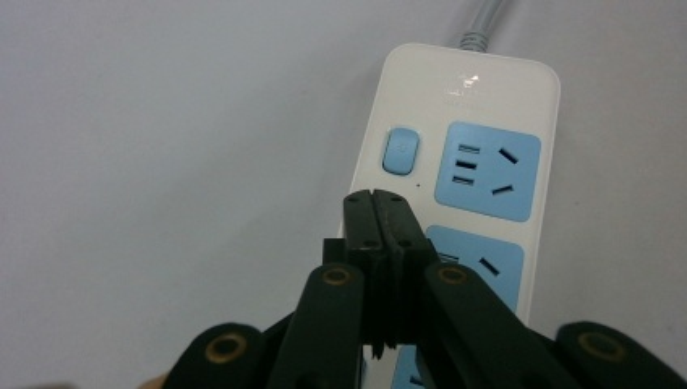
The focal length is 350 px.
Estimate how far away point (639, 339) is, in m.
0.14
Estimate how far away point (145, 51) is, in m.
0.20
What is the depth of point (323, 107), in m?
0.18
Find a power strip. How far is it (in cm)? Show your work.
Location: (456, 151)
Edges: (356, 165), (545, 194)
Apparent size = √((545 - 356)² + (194 - 165)²) = 191 px
Physical size ≈ 7.3 cm
Depth = focal length × physical size / apparent size = 350 × 7.3 / 191 = 13.4 cm
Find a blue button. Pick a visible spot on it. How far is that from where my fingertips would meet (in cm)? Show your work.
Where the fingertips would meet: pixel (373, 218), depth ≈ 11.4 cm
Blue button: pixel (404, 138), depth ≈ 14.1 cm
Ahead = object depth - fingertip depth = 14.1 - 11.4 = 2.7 cm
Right of the fingertips ≈ 1.5 cm
Down from the fingertips ≈ -3.0 cm
Distance = √(ahead² + right² + down²) = √(2.7² + 1.5² + (-3.0)²) = 4.3 cm
